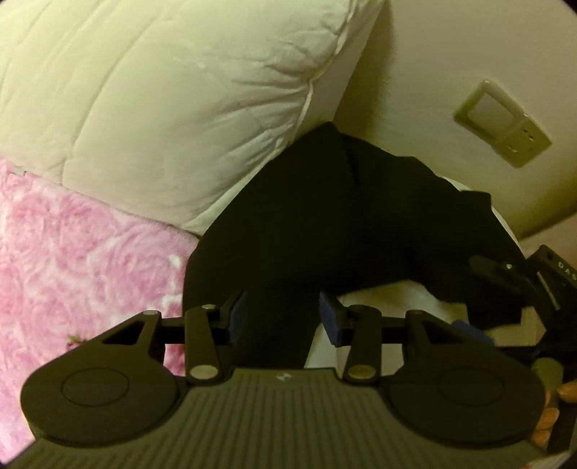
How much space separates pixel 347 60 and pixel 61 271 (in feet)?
1.427

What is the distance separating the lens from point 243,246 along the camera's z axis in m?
0.255

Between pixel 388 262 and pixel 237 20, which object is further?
pixel 388 262

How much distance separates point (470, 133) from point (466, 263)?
20.3cm

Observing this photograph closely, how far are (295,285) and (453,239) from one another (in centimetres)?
22.3

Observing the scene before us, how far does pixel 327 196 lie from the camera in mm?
262

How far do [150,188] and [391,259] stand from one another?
268mm

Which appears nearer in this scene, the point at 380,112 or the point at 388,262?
the point at 388,262

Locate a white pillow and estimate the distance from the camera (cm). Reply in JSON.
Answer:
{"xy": [162, 101], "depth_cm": 17.9}

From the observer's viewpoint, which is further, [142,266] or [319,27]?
[142,266]

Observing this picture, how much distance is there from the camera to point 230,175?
0.823 feet

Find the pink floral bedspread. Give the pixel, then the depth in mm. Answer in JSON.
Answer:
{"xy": [72, 260], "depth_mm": 284}

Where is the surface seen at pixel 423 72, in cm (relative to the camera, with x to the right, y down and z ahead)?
(18.6, -21.2, 27.9)

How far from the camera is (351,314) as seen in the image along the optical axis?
3.91 inches

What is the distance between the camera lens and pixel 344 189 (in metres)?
0.269

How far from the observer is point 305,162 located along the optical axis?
0.263 meters

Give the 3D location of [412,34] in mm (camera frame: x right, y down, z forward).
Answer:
(157, -241, 236)

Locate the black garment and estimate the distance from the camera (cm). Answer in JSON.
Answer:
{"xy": [325, 224], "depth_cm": 25.7}

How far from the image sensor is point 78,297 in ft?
0.888

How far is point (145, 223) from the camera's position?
1.007 ft
